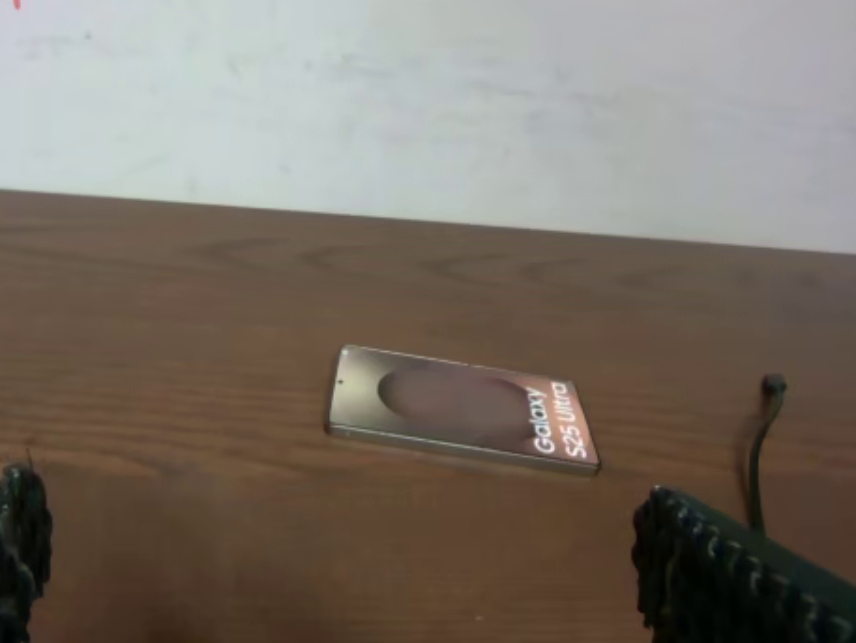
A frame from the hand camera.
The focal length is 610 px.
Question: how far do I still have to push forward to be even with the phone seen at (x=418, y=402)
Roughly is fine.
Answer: About 237 millimeters

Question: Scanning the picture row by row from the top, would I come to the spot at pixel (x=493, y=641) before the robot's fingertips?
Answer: No

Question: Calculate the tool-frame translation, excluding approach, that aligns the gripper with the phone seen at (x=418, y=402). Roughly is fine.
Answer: Right by 38 millimeters, then down by 144 millimeters

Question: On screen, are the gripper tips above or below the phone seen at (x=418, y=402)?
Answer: Below

